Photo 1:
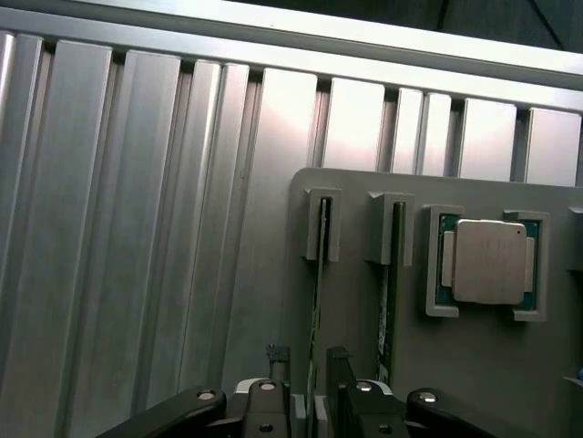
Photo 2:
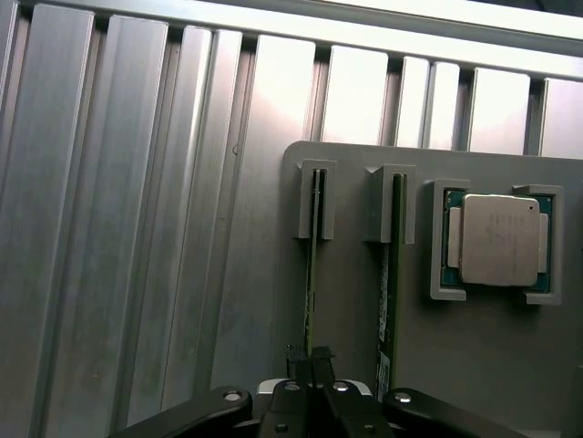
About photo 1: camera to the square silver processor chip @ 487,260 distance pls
0.184 m

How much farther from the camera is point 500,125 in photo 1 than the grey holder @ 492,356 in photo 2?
0.028 m

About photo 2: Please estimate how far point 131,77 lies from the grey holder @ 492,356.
0.238 m

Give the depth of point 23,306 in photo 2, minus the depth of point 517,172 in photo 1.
-0.031 m

